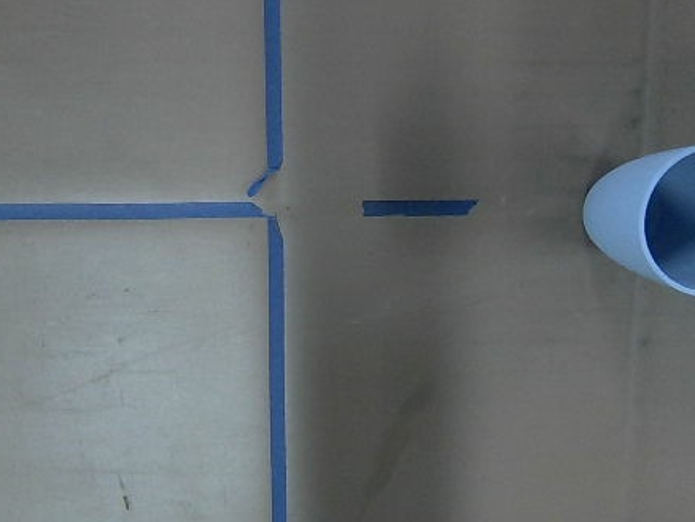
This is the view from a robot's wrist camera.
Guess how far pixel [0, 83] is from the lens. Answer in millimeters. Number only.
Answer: 448
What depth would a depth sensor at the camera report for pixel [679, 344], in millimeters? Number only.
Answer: 501
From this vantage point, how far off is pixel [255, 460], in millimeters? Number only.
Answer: 489
